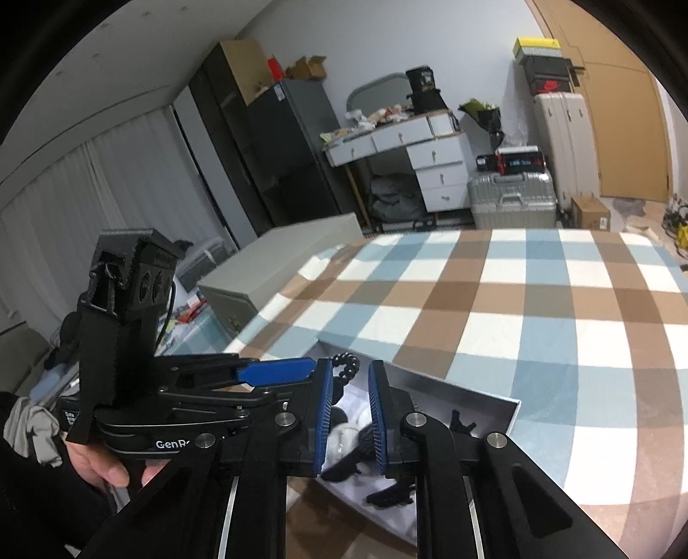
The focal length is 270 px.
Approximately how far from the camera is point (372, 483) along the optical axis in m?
0.165

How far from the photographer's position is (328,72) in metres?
1.645

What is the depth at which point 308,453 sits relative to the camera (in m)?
0.069

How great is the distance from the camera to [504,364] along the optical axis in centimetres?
21.2

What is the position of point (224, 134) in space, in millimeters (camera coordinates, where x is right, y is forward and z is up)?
(-1312, 2119, 1692)

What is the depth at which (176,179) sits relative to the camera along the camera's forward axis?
253.7 cm

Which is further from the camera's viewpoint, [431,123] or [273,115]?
[273,115]

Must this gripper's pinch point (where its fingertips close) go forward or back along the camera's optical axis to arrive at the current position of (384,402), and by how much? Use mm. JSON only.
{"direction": "back", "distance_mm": 41}

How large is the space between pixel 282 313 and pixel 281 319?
0.058ft

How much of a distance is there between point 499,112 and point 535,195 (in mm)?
718

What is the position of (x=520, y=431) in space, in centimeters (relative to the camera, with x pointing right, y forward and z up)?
(13.0, 15.4, -10.2)

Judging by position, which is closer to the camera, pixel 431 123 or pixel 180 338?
pixel 180 338

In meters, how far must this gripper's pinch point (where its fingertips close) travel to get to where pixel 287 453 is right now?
0.065

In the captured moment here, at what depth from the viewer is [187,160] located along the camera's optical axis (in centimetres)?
254.6

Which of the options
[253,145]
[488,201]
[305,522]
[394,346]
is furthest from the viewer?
[253,145]

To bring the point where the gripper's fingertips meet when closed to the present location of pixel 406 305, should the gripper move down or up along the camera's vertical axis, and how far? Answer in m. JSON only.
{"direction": "up", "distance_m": 0.027}

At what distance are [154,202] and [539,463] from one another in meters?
3.629

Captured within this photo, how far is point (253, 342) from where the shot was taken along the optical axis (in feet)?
1.343

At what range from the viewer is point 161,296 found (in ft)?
0.446

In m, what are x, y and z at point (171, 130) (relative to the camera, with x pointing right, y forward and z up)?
(-2.301, 2.284, 2.147)

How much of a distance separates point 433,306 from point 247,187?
2703 millimetres

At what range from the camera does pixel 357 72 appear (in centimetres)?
155.3

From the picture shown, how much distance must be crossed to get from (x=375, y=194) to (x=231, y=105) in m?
1.690

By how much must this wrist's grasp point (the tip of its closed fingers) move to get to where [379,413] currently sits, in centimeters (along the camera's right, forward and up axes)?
(0.8, -4.5, -0.3)

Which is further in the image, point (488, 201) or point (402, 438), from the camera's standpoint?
point (488, 201)

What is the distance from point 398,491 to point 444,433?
11.8 cm

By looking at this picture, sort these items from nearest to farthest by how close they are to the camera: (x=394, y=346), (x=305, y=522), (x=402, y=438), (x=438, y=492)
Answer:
(x=438, y=492)
(x=402, y=438)
(x=305, y=522)
(x=394, y=346)
